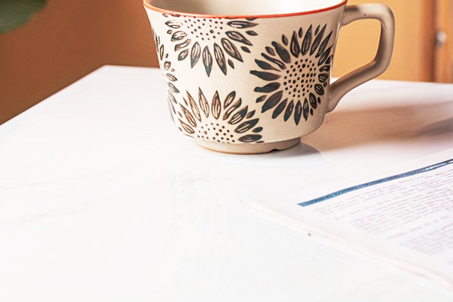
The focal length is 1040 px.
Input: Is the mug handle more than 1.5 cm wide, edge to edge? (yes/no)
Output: yes
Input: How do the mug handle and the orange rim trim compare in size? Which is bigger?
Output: the orange rim trim
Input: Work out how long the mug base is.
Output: approx. 5.1 cm
